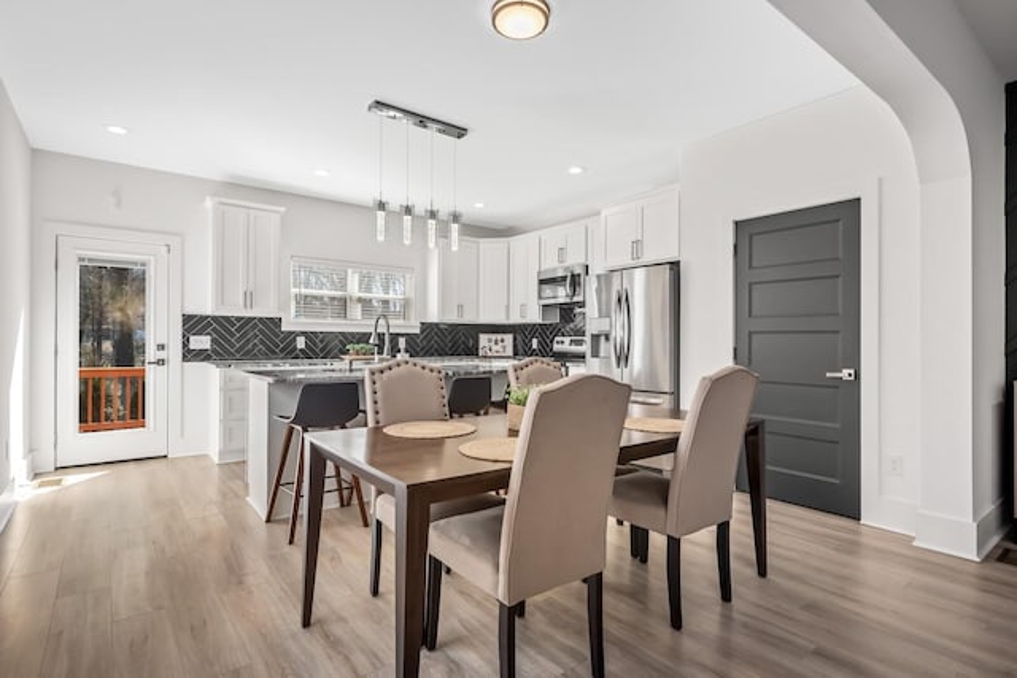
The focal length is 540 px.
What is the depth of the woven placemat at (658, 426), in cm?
240.4
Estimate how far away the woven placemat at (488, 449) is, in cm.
186.8
